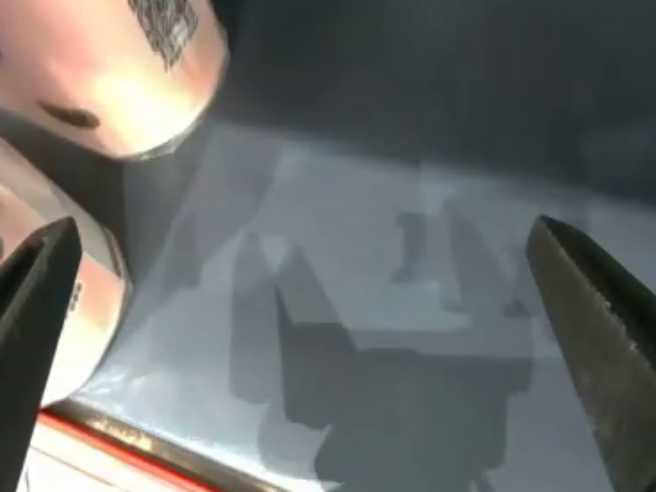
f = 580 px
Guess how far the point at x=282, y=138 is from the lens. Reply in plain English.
Depth: 25.6 cm.
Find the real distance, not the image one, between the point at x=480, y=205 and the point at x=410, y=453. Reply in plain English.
~10.0 cm
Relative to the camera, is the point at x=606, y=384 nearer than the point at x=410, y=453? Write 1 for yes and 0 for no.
1
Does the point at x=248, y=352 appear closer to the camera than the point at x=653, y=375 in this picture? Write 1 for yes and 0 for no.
0
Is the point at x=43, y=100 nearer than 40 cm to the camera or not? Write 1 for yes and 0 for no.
1
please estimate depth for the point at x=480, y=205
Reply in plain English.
Roughly 24.3 cm.
